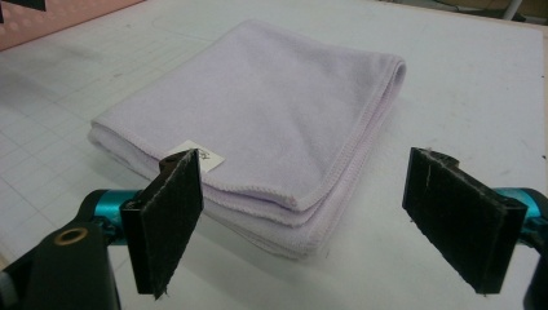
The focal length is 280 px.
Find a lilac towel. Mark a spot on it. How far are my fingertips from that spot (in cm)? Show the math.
Where the fingertips would meet: pixel (295, 171), depth: about 11.2 cm
Lilac towel: pixel (278, 100), depth: about 21.0 cm
Ahead = object depth - fingertip depth = 21.0 - 11.2 = 9.8 cm
Right of the fingertips: about -0.5 cm
Down from the fingertips: about -4.7 cm
Total distance = sqrt(ahead^2 + right^2 + down^2) = sqrt(9.8^2 + (-0.5)^2 + (-4.7)^2) = 10.9 cm
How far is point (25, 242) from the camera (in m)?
0.169
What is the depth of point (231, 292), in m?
0.145
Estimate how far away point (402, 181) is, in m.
0.190
